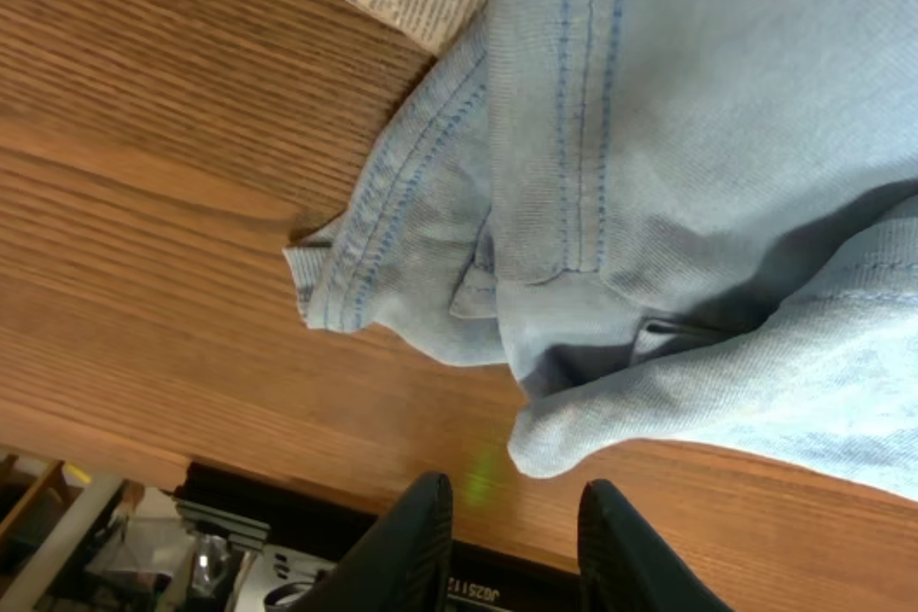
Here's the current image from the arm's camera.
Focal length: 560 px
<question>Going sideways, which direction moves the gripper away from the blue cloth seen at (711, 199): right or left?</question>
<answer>Left.</answer>
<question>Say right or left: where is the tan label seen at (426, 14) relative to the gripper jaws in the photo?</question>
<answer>Left.</answer>
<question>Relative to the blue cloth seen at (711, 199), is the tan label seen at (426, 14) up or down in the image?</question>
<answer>Up.</answer>
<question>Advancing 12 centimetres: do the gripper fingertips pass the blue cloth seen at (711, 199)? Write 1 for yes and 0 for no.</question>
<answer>1</answer>
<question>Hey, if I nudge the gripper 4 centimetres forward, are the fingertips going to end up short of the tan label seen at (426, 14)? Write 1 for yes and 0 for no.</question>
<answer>1</answer>
